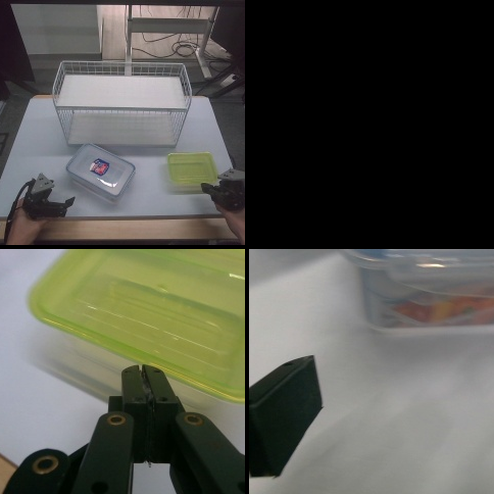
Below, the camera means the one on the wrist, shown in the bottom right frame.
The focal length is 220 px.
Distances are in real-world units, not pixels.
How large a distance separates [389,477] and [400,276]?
9.8 cm

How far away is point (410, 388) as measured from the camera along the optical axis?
0.133m

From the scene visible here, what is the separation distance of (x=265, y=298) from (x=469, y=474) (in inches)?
7.02

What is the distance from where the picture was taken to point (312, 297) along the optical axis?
0.172m

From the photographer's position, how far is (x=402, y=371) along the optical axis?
13.8cm

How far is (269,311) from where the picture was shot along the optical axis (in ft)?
0.552

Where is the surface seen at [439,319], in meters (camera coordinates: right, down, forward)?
(0.046, -0.035, 0.145)

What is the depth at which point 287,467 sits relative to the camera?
0.119 metres

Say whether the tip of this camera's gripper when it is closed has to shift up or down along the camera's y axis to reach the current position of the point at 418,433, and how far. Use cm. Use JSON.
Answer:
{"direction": "down", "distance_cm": 3.2}

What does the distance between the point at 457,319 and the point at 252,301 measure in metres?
0.147

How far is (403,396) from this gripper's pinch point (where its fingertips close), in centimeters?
2.7

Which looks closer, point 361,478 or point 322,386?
point 361,478

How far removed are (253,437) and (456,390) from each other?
105mm

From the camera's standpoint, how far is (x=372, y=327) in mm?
156

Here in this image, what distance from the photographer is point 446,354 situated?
0.142 metres

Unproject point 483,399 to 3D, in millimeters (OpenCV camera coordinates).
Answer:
(68, 17, 126)

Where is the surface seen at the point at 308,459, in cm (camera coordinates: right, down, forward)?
(-3.1, 4.5, 11.9)

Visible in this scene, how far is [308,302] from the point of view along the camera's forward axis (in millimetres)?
170

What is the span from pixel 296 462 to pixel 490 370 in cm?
12.5

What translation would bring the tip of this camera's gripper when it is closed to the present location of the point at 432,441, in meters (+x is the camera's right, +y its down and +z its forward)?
(0.006, 0.036, 0.009)

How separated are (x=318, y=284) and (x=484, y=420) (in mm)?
154

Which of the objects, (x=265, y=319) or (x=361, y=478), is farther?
(x=265, y=319)

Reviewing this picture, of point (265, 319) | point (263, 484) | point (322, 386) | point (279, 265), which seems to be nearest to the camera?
point (263, 484)

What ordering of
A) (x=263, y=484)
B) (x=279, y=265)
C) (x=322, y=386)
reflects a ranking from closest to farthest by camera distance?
(x=263, y=484)
(x=322, y=386)
(x=279, y=265)

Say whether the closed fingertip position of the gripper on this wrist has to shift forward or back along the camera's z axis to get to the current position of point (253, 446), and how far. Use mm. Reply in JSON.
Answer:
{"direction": "back", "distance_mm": 42}

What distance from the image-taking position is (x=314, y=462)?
0.118 meters
